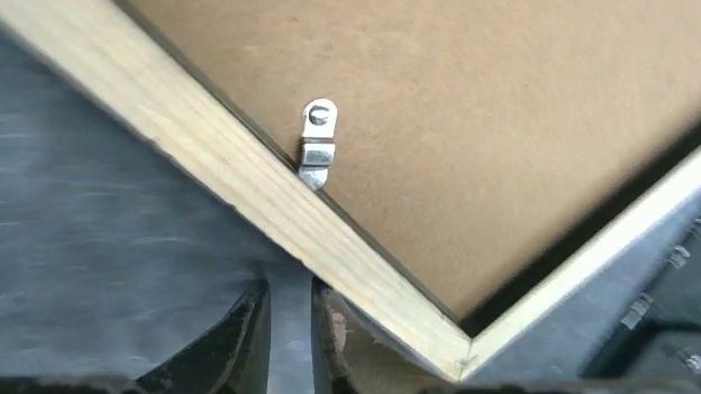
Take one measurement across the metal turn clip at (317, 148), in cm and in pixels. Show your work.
Actual size: about 2.3 cm
Edges: (313, 188), (322, 99)
Size in pixels = sqrt((322 - 313)^2 + (188 - 99)^2) = 89 px
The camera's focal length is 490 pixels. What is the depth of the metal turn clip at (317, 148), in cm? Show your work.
Distance = focal length * actual size / size in pixels = 490 * 2.3 / 89 = 12.7 cm
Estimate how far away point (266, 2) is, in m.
0.10
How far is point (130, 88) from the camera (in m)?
0.10
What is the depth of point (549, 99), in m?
0.14
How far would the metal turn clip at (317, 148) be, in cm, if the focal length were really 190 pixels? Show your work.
Distance = focal length * actual size / size in pixels = 190 * 2.3 / 89 = 4.9 cm
